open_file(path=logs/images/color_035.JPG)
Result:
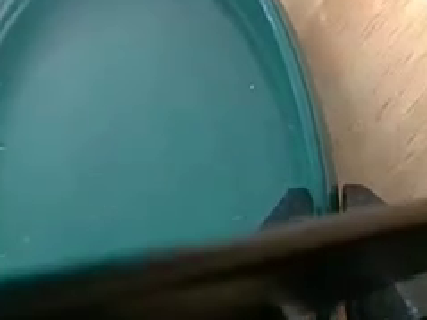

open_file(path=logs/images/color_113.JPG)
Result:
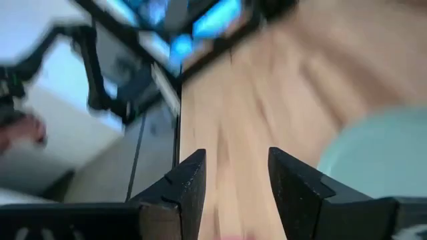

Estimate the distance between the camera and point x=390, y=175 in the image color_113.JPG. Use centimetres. about 24.0 centimetres
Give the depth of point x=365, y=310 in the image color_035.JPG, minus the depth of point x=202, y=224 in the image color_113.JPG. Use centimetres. -28.3 centimetres
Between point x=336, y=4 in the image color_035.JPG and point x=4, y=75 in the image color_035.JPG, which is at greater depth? point x=4, y=75 in the image color_035.JPG
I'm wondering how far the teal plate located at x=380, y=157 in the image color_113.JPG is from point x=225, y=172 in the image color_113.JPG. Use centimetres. about 23.1 centimetres
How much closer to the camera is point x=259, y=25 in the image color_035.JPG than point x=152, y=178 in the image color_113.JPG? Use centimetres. 184.9 centimetres
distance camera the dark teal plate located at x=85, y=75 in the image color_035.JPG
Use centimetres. about 20.0 centimetres
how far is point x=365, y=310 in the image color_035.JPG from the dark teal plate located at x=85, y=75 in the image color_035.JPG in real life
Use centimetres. about 14.5 centimetres
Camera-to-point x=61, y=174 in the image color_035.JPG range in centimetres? about 21.1 centimetres
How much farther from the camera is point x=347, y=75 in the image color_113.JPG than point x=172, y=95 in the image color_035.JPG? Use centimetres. 17.5 centimetres
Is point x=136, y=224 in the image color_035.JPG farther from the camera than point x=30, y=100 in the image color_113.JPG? no
